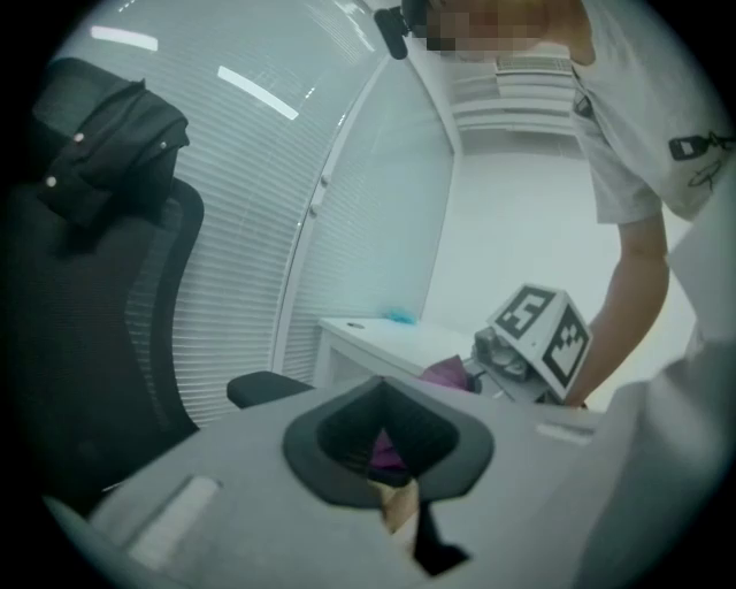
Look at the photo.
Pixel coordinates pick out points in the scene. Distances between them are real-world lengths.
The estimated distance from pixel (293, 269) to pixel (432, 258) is 109.9 cm.
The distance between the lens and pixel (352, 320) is 67.0 cm.
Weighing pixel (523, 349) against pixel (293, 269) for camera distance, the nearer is pixel (523, 349).
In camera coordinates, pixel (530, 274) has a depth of 101.7 cm.
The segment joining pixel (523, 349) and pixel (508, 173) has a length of 202.5 cm.
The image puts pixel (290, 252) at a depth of 48.4 cm.
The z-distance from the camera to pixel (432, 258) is 129.6 cm.
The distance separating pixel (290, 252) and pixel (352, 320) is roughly 34.0 cm.
